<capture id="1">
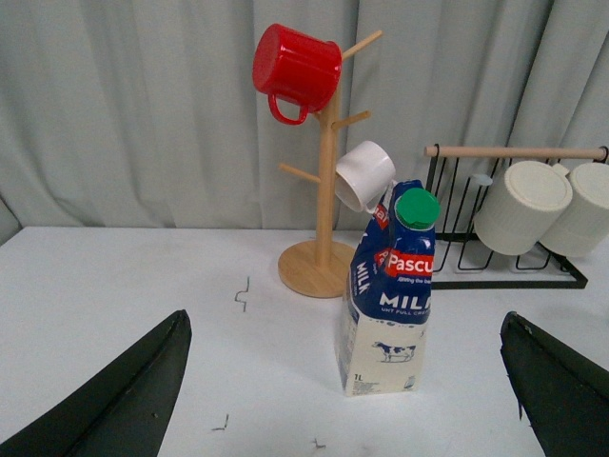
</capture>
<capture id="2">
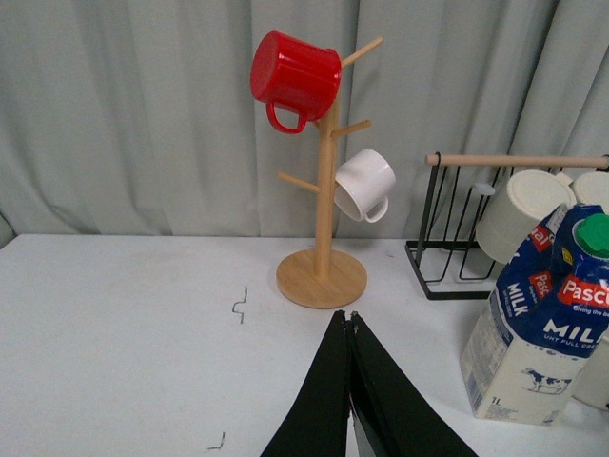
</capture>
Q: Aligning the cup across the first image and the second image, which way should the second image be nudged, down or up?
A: Up
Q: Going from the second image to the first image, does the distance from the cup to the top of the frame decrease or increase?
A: Decrease
